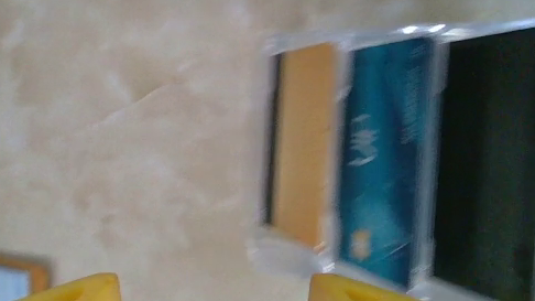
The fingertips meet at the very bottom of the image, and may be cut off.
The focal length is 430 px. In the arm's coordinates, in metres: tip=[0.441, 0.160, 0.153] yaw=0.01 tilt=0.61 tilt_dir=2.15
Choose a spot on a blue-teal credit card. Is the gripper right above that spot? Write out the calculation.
Blue-teal credit card: pixel (386, 105)
Going straight down, the gripper lands at: (297, 223)
Offset right in the image: about 0.037 m
Offset up in the image: about 0.050 m
Image right, in the arm's axes = (cos(yaw), sin(yaw)) = (cos(0.01), sin(0.01)) = (1.000, 0.010)
Image up, in the arm's axes = (-sin(yaw), cos(yaw)) = (-0.010, 1.000)
Move = offset right * image right + offset up * image up = 0.037 * (1.000, 0.010) + 0.050 * (-0.010, 1.000) = (0.036, 0.050) m
Target = tip + move = (0.441, 0.160) + (0.036, 0.050) = (0.477, 0.210) m
Distance to move = sqrt(0.036^2 + 0.050^2) = 0.062 m
Lined up (within 0.02 m)? 0.062 >= 0.02, so no
